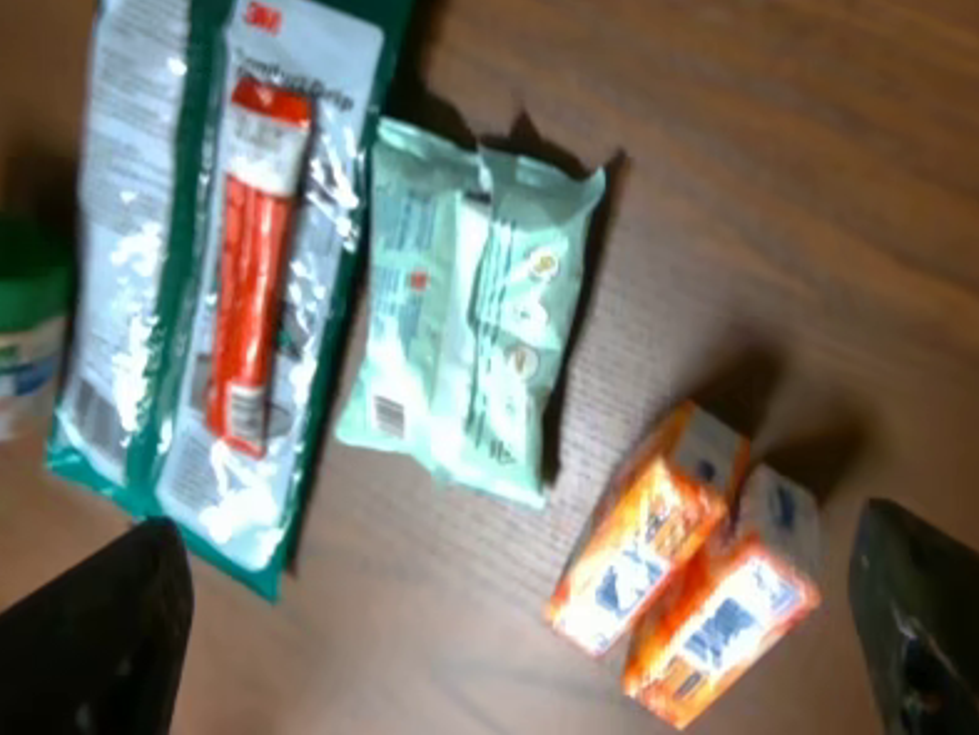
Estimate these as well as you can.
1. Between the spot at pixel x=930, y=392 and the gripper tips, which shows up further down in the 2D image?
The gripper tips.
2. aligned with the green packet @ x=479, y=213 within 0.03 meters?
Yes.
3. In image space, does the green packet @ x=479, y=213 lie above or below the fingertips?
Above.
